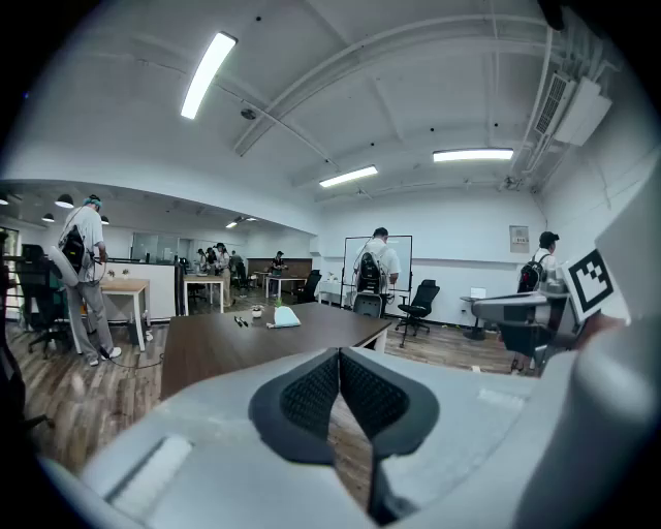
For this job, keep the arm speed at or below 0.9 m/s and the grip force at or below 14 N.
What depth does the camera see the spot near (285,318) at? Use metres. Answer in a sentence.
As far as I can tell, the spot near (285,318) is 0.9 metres from the camera.
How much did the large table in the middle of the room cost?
Can't tell from the photo.
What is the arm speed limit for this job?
The arm speed limit is 0.9 m/s.
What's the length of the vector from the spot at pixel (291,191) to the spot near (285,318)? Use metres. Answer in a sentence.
Going straight from the spot at pixel (291,191) to the spot near (285,318) covers 3.8 metres.
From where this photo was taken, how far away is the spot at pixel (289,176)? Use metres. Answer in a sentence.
In camera coordinates, the spot at pixel (289,176) has a depth of 3.5 metres.
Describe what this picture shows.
A wide-angle view past a gripper shows a bright room with a wood-look floor, tables, office chairs and several people, some wearing backpacks.
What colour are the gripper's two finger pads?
The gripper's finger pads are black.
